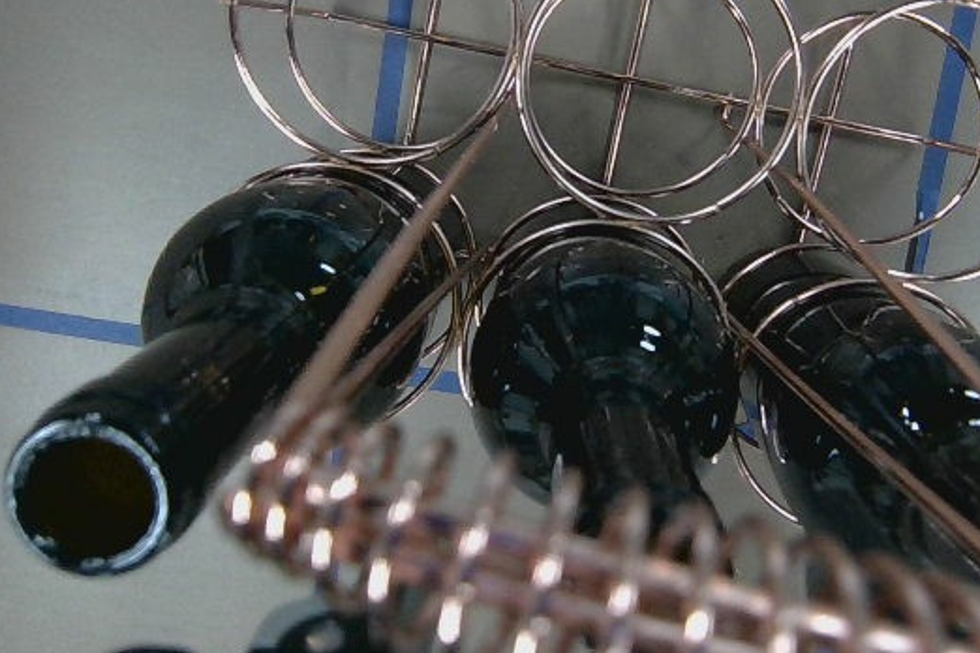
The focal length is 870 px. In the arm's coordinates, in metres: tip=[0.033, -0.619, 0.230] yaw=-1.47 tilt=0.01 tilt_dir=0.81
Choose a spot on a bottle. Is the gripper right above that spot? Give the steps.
Bottle: pixel (113, 470)
Where the gripper would land: (619, 528)
Error right in the picture: about -0.078 m
Error up in the picture: about 0.023 m
Picture right, in the arm's axes = (cos(yaw), sin(yaw)) = (cos(-1.47), sin(-1.47)) = (0.101, -0.995)
Picture up, in the arm's axes = (-sin(yaw), cos(yaw)) = (0.995, 0.101)
Move = error right * picture right + error up * picture up = -0.078 * (0.101, -0.995) + 0.023 * (0.995, 0.101) = (0.015, 0.080) m
Target = tip + move = (0.033, -0.619) + (0.015, 0.080) = (0.048, -0.539) m
Distance to move = sqrt(0.015^2 + 0.080^2) = 0.081 m
Lined up (within 0.02 m)? 0.081 >= 0.02, so no
